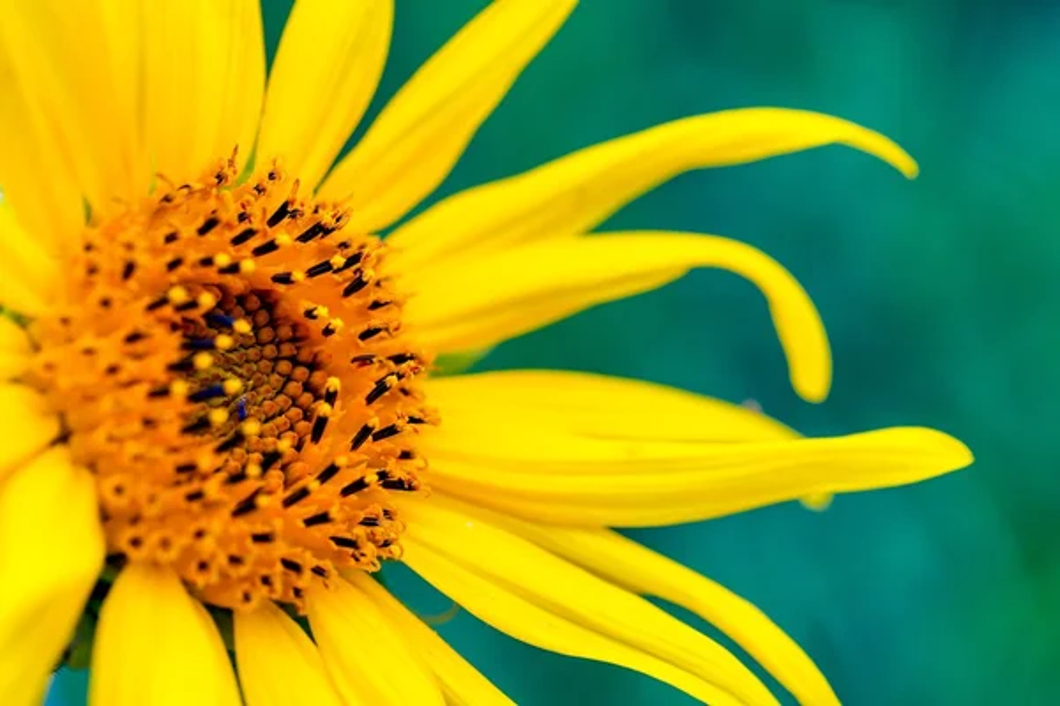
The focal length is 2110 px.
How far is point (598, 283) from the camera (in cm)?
11.1
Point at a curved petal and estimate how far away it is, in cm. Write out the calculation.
Location: (673, 473)
Edge pixels: (430, 479), (970, 458)
Size in pixels = √((970 - 430)² + (479 - 458)²) = 540 px
Real size ≈ 2.8 cm
Depth = focal length × real size / size in pixels = 2110 × 2.8 / 540 = 10.9 cm
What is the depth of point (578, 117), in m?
0.142
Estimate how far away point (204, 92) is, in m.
0.104
